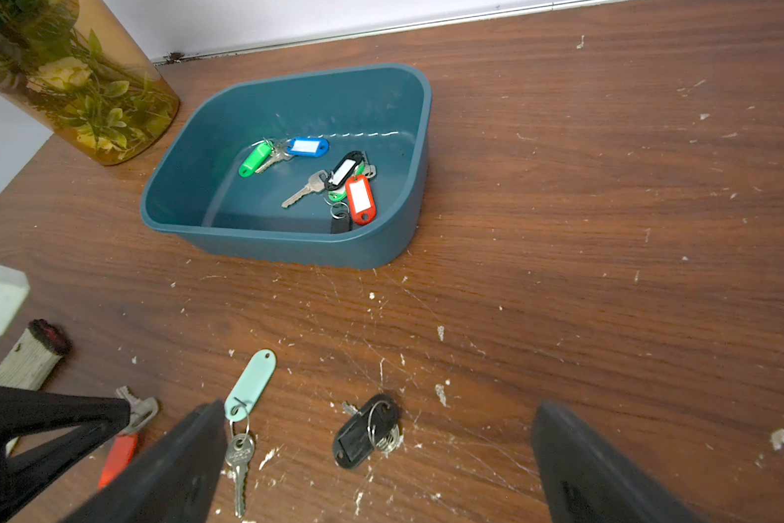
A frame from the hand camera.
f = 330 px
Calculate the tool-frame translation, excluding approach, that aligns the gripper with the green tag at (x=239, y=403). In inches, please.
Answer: Aligning the claw with the green tag at (x=239, y=403) in the gripper's frame takes 3.6 in to the left and 5.0 in down.
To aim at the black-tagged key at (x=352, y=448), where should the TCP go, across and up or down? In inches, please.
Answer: I'd say 0.3 in to the left and 4.7 in down.
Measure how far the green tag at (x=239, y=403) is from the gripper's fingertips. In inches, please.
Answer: The fingertips are 7.5 in from the green tag at (x=239, y=403).
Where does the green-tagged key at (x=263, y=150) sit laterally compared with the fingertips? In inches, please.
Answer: From here, 4.6 in to the left.
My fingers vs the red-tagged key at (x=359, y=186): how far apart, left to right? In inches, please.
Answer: Should be 0.2 in to the left.
